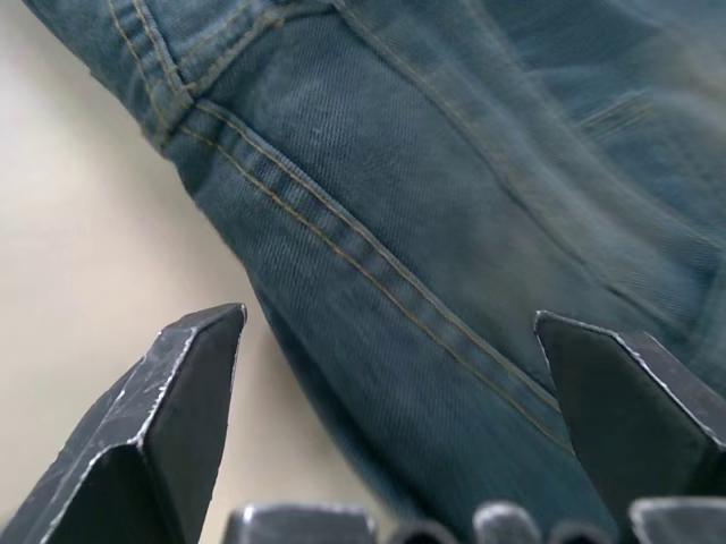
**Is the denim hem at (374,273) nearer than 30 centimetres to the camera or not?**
Yes.

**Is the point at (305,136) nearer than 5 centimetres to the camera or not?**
No.

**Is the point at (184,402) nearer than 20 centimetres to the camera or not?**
Yes.

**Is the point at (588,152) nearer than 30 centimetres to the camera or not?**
Yes.

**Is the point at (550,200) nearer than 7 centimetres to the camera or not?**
No.

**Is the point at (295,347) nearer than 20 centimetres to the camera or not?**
Yes.

